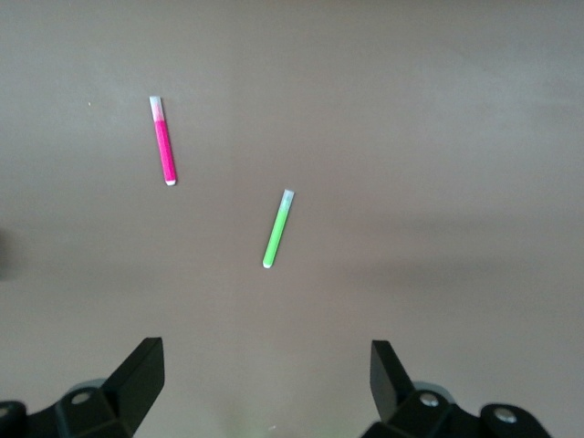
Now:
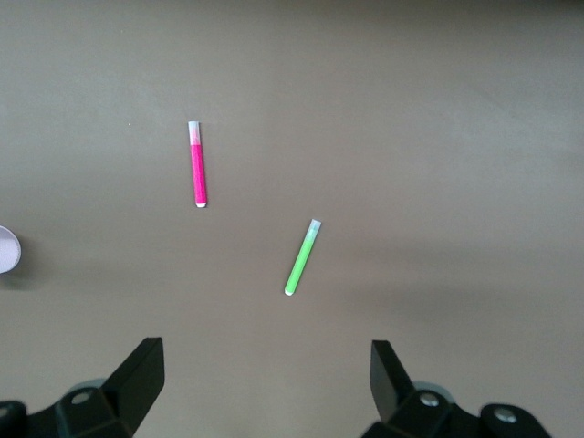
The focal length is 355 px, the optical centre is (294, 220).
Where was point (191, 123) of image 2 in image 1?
[152, 99]
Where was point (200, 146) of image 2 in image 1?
[164, 122]
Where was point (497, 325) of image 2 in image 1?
[479, 284]
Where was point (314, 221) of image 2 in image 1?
[287, 191]
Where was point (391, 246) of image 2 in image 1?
[367, 212]
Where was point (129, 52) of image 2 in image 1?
[80, 27]
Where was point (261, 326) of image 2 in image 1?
[242, 300]
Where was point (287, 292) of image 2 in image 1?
[266, 265]
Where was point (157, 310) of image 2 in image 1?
[137, 292]
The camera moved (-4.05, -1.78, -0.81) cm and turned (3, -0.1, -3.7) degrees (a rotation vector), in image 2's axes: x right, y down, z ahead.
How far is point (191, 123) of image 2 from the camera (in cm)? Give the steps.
Match in image 1: (152, 99)
Lens distortion: small
With the camera's turn undone = (152, 99) rotated by (-3, 0.1, 3.7) degrees = (162, 111)
Disparity in x = 162 - 191 = -29 px
Pixels from centre = 162 - 294 = -132 px
Depth = (focal length × move right - pixels from centre × move ahead) / disparity = (355 × (-4.05) - (-132) × (-0.81)) / (-29) = (-1437.75 - 106.92) / (-29) = -1544.67 / (-29) = 53.3 cm
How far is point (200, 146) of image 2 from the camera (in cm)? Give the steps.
Match in image 1: (164, 122)
Lens distortion: small
With the camera's turn undone = (164, 122) rotated by (-3, 0.1, 3.7) degrees = (172, 134)
Disparity in x = 172 - 200 = -28 px
Pixels from centre = 172 - 294 = -122 px
Depth = (focal length × move right - pixels from centre × move ahead) / disparity = (355 × (-4.05) - (-122) × (-0.81)) / (-28) = (-1437.75 - 98.82) / (-28) = -1536.57 / (-28) = 54.9 cm
